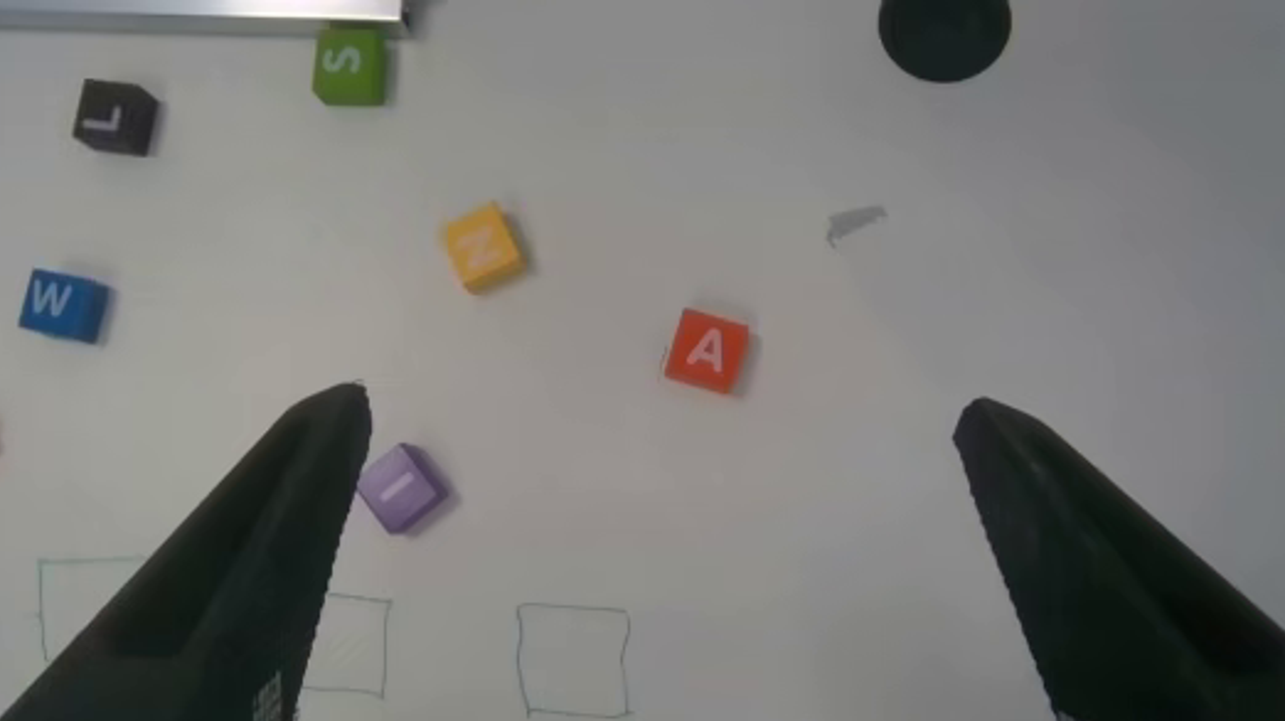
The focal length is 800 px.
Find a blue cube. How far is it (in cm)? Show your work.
Location: (67, 298)
Edge pixels: (57, 336), (72, 277)
Apparent size = √((72 - 57)² + (336 - 277)²) = 61 px
Physical size ≈ 2.9 cm
Distance from the camera = focal length · physical size / apparent size = 800 · 2.9 / 61 = 38.0 cm
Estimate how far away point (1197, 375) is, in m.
0.344
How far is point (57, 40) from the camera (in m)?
0.403
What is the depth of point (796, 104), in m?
0.368
